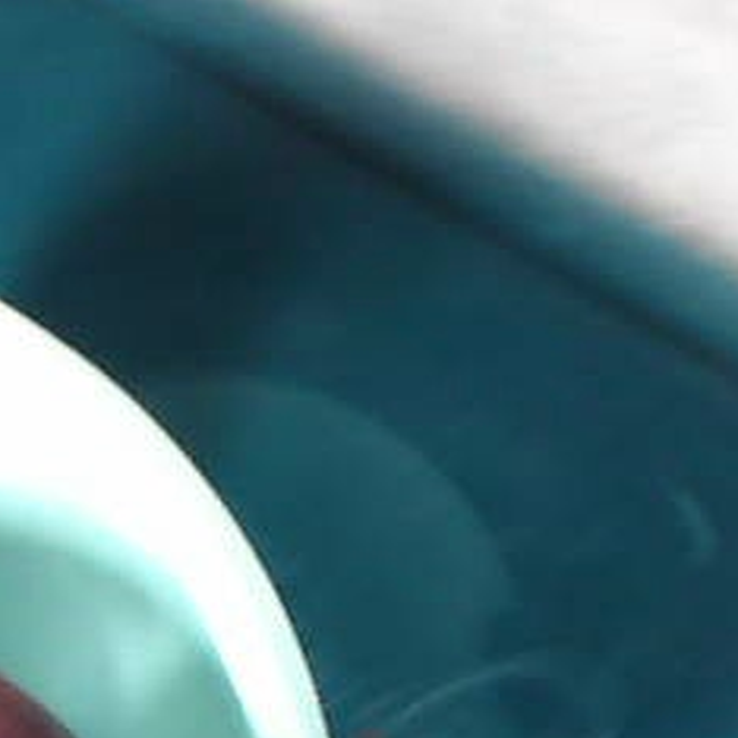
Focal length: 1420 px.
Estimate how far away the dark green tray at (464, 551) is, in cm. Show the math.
Physical span ≈ 7.8 cm
Edge pixels: (362, 728), (649, 235)
Apparent span = sqrt((649 - 362)^2 + (728 - 235)^2) = 570 px
Distance from the camera = focal length * physical span / apparent span = 1420 * 7.8 / 570 = 19.4 cm
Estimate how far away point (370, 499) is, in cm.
19.8
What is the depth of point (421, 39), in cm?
20.4
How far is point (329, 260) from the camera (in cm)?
20.1
